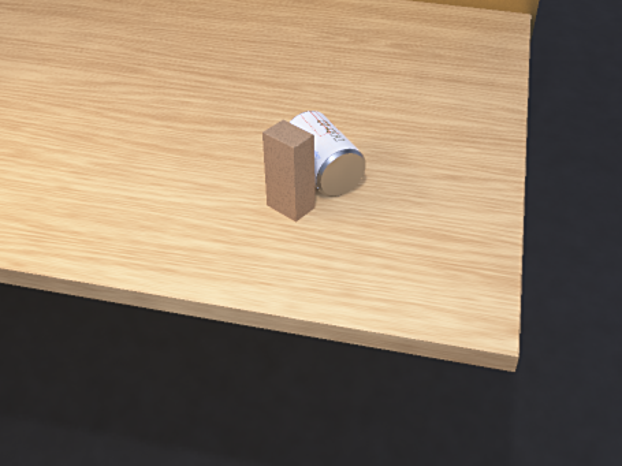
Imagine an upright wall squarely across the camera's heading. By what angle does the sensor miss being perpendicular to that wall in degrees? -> 48 degrees.
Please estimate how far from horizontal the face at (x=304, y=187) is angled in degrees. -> 90 degrees.
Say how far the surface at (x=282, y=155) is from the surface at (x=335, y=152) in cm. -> 8.0 cm.
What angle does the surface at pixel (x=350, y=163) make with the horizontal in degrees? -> 90 degrees.
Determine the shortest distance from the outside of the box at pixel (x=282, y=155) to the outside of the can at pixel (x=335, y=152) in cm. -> 0.9 cm.
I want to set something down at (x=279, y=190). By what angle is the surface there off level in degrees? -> 90 degrees.
